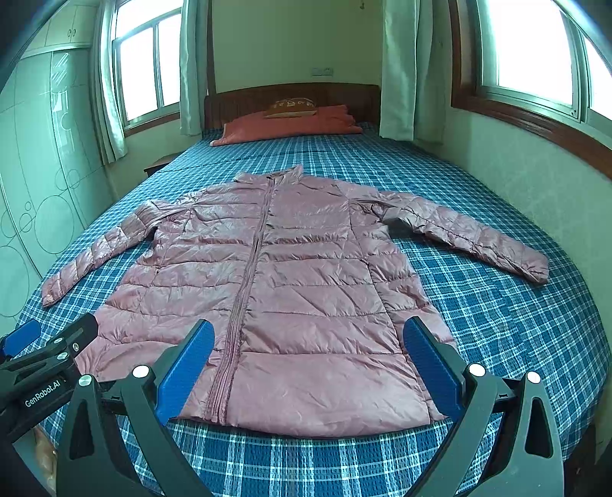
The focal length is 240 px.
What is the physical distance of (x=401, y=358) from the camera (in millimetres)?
213

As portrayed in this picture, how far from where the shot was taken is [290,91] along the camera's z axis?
1.536 m

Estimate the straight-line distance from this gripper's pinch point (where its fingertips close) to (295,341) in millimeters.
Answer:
110

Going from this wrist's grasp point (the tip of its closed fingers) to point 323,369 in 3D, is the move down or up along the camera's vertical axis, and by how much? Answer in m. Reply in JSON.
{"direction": "down", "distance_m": 0.069}

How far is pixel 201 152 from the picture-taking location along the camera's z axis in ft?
4.068

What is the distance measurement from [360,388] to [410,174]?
0.729 meters

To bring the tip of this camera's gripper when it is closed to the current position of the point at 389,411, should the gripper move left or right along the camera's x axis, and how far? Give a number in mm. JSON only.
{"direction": "right", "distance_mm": 69}

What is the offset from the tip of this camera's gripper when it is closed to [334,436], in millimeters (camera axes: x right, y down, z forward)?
(20, 115, 25)

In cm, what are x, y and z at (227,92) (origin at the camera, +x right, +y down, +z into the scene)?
(-67.9, -136.0, 151.7)

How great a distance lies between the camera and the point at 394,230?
435 mm

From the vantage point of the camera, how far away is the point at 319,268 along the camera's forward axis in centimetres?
31.8

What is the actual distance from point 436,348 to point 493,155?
90.5 cm

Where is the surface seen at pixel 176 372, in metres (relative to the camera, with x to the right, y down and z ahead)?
(-0.049, 0.043, 0.069)

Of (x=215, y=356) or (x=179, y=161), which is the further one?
(x=179, y=161)

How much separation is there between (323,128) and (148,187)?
1085 mm

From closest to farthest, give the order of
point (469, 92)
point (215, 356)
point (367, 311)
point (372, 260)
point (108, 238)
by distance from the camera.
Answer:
point (215, 356) < point (367, 311) < point (372, 260) < point (108, 238) < point (469, 92)

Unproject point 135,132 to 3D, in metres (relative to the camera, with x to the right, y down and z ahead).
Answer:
(-1.726, -1.227, 1.598)

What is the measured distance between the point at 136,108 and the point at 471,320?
2.875 m

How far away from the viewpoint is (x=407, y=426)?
0.503 feet

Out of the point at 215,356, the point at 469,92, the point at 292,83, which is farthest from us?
the point at 292,83

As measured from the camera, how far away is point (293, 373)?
19.7 centimetres

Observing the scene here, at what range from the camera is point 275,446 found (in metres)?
0.157

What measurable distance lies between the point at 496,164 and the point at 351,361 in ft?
2.800

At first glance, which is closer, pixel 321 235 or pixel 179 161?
pixel 321 235

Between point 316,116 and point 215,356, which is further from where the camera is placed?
point 316,116

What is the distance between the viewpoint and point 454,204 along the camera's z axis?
1.761 feet

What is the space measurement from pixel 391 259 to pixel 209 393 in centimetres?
29.5
